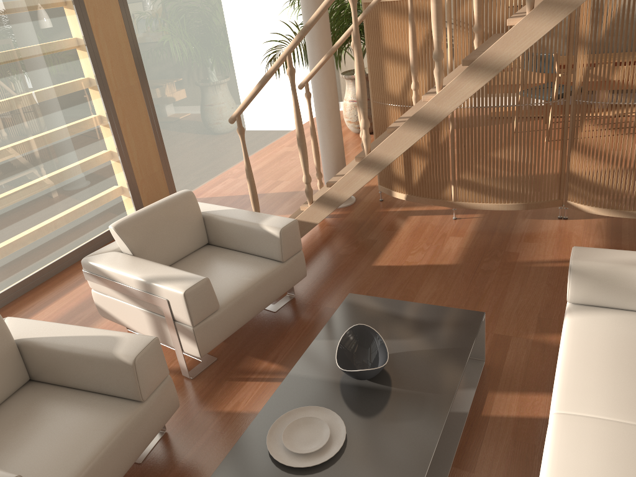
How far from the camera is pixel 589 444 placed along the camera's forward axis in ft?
5.67

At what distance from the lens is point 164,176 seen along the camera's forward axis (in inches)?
207

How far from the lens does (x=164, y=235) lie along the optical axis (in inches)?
127

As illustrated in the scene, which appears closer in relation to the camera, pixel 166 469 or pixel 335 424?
pixel 335 424

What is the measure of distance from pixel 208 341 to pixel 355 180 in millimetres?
1226

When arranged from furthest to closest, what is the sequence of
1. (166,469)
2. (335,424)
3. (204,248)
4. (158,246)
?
(204,248) > (158,246) > (166,469) > (335,424)

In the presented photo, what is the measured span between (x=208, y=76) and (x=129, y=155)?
4.62 feet

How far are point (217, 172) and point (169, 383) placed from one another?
3.91 m

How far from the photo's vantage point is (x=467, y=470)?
2171mm

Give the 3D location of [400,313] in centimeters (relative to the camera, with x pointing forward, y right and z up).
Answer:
(267, 40, -36)

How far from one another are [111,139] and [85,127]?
0.91 ft

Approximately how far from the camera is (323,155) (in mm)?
4624

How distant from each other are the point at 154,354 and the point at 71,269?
96.7 inches

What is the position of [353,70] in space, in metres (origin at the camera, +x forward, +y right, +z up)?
(6.71, 0.43, 2.05)

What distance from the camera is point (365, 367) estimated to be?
7.64 ft

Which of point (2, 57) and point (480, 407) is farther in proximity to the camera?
point (2, 57)

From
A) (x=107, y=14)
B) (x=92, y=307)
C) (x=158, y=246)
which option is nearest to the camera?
(x=158, y=246)

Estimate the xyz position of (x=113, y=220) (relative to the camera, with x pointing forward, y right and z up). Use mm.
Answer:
(4760, -1763, 153)

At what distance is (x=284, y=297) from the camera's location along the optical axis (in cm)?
352

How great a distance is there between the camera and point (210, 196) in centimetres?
543

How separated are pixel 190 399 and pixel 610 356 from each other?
75.0 inches

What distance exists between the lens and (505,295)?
3.22 m

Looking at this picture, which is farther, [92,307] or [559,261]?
[92,307]
